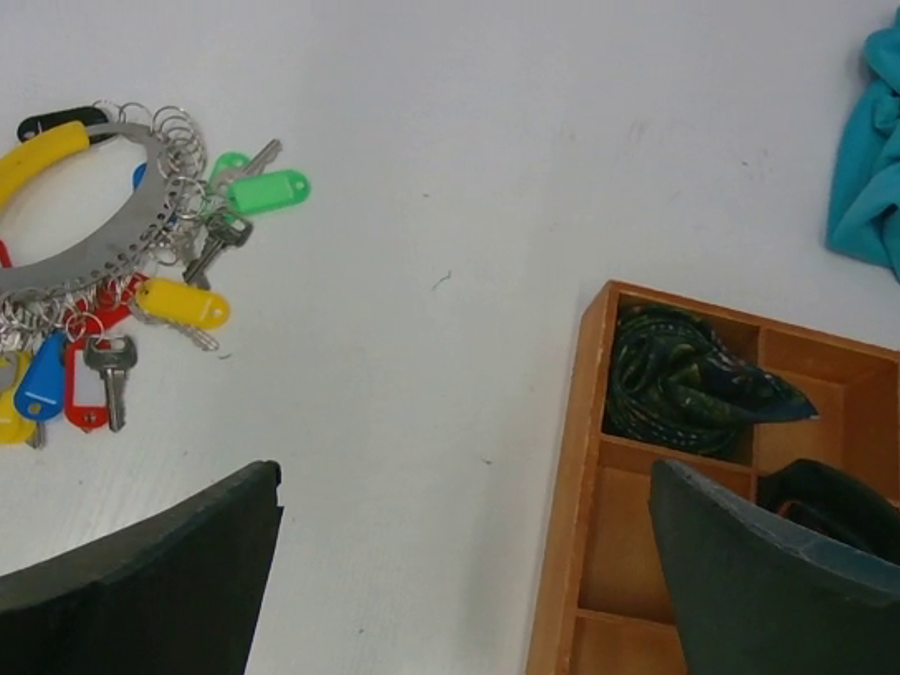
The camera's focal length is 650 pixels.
**What's the camera's distance to the silver key at column 111, row 359?**
336 millimeters

**Camera view: the silver key at column 111, row 359 left or right of the gripper?**
left

